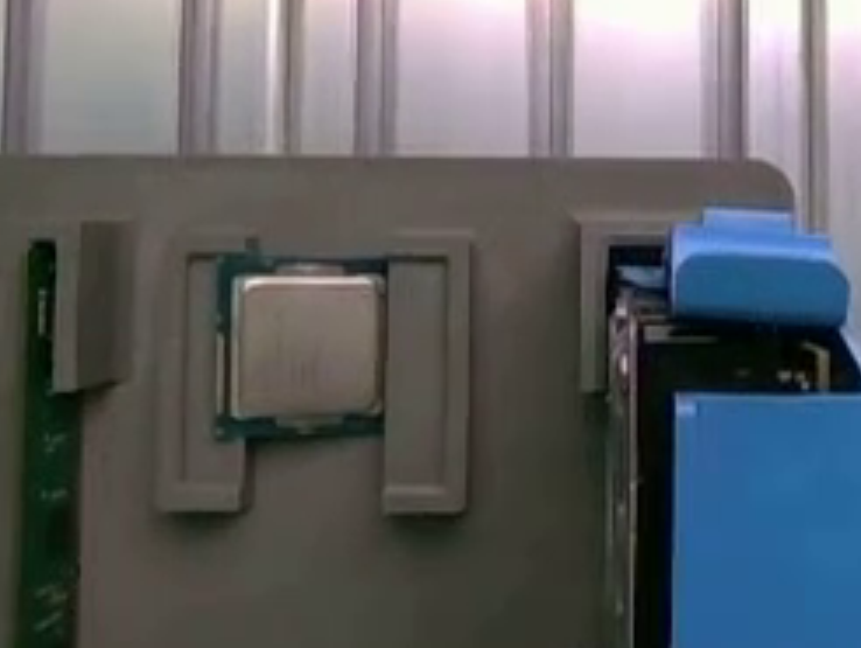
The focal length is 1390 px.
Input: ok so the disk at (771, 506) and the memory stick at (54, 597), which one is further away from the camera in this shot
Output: the memory stick
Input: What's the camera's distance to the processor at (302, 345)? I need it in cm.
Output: about 29.2 cm
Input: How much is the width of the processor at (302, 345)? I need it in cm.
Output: about 3.3 cm
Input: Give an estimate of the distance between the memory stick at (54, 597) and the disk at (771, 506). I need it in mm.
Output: about 215 mm
